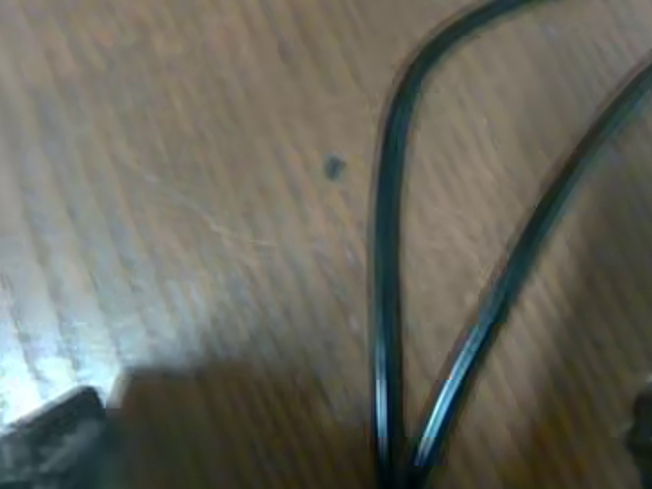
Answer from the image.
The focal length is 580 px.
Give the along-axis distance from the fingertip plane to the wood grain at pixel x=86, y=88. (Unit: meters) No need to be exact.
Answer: It's 0.04 m.
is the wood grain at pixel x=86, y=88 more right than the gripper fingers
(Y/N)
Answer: N
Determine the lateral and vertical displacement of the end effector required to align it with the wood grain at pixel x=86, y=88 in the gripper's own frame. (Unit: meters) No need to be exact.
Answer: Go 0.05 m left and 0.05 m up.
